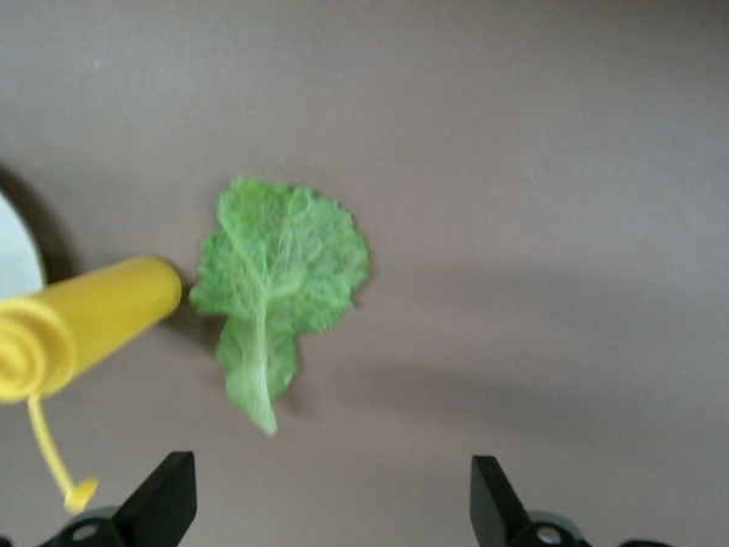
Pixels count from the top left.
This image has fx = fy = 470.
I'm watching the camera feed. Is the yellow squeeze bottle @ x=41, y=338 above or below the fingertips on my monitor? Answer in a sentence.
The yellow squeeze bottle @ x=41, y=338 appears above the fingertips in the camera image.
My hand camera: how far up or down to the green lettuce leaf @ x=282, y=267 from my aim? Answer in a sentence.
It's 59 millimeters up.
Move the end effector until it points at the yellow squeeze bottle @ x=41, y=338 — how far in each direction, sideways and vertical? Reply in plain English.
132 millimeters to the left and 36 millimeters up in the gripper's frame.
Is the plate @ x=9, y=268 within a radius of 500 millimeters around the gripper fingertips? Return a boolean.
True
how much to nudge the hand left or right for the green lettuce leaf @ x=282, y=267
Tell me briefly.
Close to 47 millimeters to the left.
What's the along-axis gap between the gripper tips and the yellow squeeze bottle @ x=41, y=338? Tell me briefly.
Still 47 millimeters.
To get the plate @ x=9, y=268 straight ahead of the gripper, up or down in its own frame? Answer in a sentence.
In the gripper's frame, the vertical direction toward the plate @ x=9, y=268 is up.
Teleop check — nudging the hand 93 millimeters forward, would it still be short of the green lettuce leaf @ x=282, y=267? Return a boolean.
True
